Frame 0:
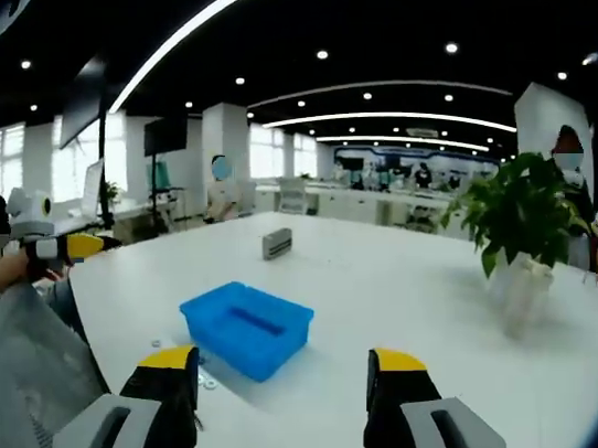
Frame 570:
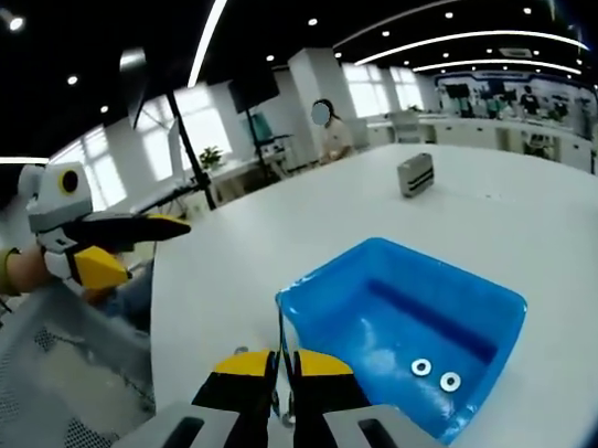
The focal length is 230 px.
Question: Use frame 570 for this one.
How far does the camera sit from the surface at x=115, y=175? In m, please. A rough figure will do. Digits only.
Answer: 3.11

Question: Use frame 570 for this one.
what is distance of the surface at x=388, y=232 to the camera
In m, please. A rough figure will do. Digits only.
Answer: 0.33

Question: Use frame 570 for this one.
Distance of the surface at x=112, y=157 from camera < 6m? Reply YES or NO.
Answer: YES

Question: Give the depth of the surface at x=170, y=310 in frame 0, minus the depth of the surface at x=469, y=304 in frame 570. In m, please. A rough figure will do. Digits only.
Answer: 0.22

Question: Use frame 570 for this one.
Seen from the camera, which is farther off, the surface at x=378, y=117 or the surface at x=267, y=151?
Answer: surface at x=378, y=117

